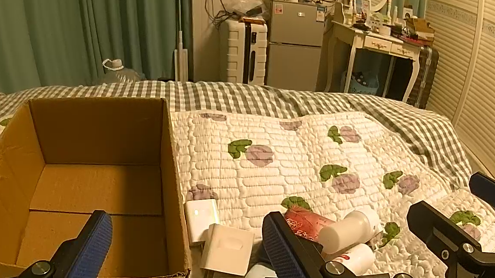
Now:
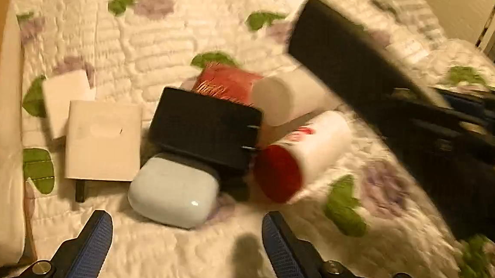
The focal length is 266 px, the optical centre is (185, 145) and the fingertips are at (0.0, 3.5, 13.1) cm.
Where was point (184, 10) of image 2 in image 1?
[279, 158]
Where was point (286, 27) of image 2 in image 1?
[345, 178]
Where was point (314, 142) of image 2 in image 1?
[349, 263]
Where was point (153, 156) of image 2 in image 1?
[257, 263]
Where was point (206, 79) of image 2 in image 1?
[289, 217]
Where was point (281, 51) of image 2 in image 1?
[340, 199]
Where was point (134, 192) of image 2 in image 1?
out of view
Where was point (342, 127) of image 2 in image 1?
[368, 255]
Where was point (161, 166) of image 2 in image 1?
[264, 271]
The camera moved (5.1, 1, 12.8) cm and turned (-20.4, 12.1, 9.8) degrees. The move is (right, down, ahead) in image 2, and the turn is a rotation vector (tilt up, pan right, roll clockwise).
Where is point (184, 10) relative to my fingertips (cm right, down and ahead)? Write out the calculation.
In image 1: (279, 158)
Lens distortion: too large to triangulate
Depth by eye ≈ 25.7 cm
Right of the camera ≈ -0.1 cm
Down from the camera ≈ -14.4 cm
From the fingertips = (right, down, depth) − fingertips = (-0.1, -14.4, 25.7) − (0.0, 3.5, 13.1) = (-0.1, -17.9, 12.6) cm
Between the fingers? no
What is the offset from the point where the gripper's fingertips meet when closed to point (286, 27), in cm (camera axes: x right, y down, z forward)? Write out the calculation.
In image 1: (345, 178)
Lens distortion: too large to triangulate
Depth by eye ≈ 25.0 cm
Right of the camera ≈ 10.8 cm
Down from the camera ≈ -12.7 cm
From the fingertips = (right, down, depth) − fingertips = (10.8, -12.7, 25.0) − (0.0, 3.5, 13.1) = (10.8, -16.2, 11.9) cm
Between the fingers? no
